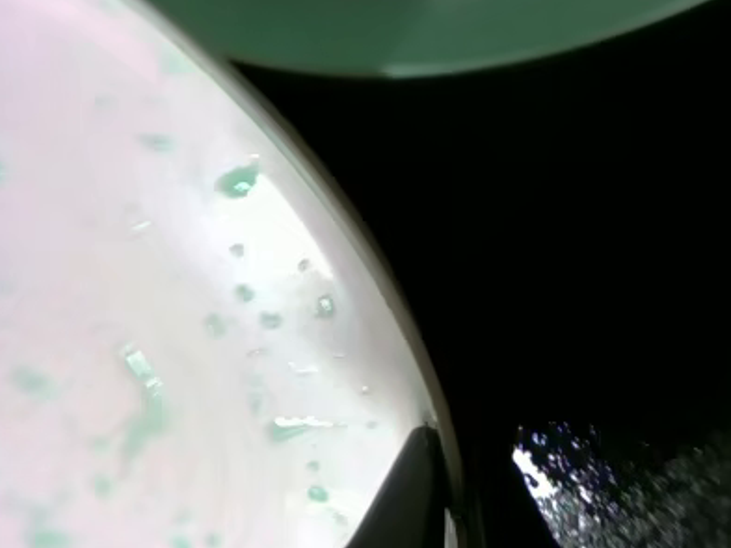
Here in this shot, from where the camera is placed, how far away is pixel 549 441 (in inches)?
4.17

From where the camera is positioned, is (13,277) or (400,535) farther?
(13,277)

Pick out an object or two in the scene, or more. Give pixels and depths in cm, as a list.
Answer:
- plate (43, 296): 13.2 cm

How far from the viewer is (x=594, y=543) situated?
0.109 m

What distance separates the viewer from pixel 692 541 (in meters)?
0.102

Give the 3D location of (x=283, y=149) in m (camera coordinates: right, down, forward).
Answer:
(-0.013, -0.021, 0.104)

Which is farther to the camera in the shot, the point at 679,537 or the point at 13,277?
the point at 13,277

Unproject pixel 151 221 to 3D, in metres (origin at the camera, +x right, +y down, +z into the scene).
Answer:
(-0.039, -0.010, 0.116)

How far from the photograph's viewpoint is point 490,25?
89 millimetres

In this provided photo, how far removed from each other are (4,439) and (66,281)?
4.8 cm

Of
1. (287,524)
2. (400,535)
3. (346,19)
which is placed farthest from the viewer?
(287,524)

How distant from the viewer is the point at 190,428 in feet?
0.425

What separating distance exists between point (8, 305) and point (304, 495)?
2.88 inches

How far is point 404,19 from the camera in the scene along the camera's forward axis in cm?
9.3

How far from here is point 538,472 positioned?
108 mm

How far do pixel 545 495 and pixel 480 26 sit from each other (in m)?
0.083

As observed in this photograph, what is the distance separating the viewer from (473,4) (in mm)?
89

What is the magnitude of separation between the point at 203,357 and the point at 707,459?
94mm
